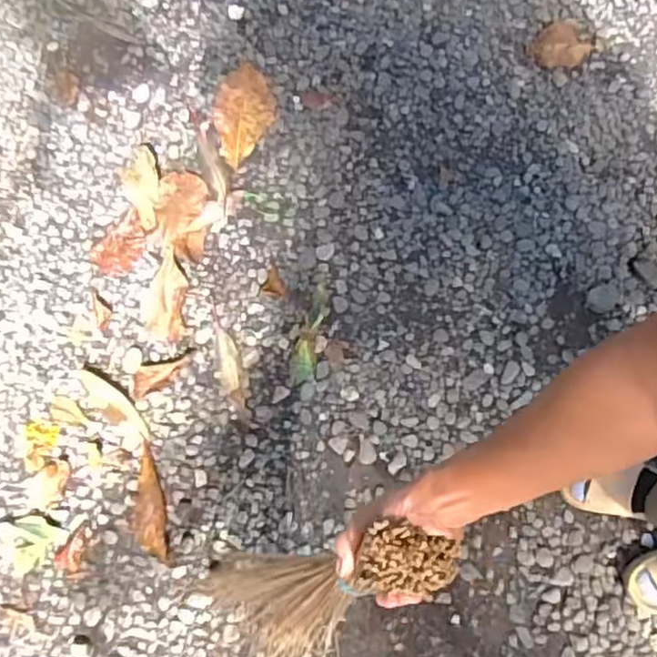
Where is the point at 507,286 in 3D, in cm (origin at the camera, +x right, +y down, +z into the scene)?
(36.8, -8.5, 130.4)

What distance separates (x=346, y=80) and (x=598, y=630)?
121.3cm

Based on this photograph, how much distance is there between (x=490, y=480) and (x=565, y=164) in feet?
3.44

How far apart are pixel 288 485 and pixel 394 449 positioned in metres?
0.21

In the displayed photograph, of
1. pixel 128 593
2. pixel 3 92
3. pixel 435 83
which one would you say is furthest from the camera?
pixel 3 92

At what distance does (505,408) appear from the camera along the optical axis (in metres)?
1.24

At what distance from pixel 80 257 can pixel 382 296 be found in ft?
2.05

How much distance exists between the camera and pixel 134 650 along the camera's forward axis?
125.4 centimetres

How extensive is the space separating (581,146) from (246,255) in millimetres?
729

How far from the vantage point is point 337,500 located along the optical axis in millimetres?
1257

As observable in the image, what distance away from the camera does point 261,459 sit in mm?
1302

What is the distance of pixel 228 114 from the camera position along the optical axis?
1.48m

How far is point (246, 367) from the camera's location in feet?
4.41

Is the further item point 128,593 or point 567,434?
point 128,593

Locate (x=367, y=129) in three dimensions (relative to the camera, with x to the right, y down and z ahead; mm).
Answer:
(95, -420, 1433)

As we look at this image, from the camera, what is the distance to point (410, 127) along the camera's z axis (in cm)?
141.4

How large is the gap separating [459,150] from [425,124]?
0.09 meters

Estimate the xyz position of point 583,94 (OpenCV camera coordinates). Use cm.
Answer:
(54.7, -49.5, 135.9)

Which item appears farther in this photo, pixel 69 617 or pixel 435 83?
pixel 435 83

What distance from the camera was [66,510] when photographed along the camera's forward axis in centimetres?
133.3

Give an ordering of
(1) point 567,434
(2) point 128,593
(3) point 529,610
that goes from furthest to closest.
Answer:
(2) point 128,593
(3) point 529,610
(1) point 567,434

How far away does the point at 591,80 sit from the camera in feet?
4.48

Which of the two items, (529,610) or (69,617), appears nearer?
(529,610)
